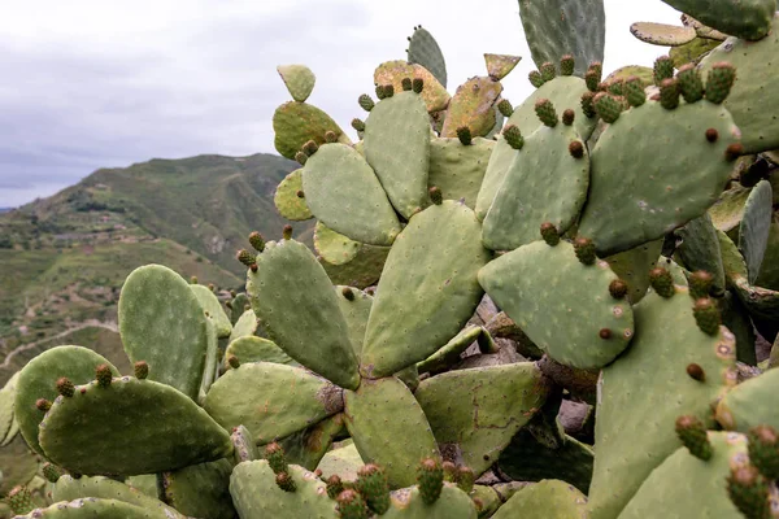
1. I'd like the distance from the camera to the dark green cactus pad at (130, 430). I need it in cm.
approx. 145.1cm
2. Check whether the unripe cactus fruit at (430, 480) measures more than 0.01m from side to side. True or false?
true
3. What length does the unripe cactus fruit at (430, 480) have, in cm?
approx. 5.9cm
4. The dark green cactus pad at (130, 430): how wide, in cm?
approx. 15.4cm
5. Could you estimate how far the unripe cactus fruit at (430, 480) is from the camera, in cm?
approx. 117.2cm
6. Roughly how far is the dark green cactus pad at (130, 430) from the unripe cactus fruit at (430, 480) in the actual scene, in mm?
approx. 546mm
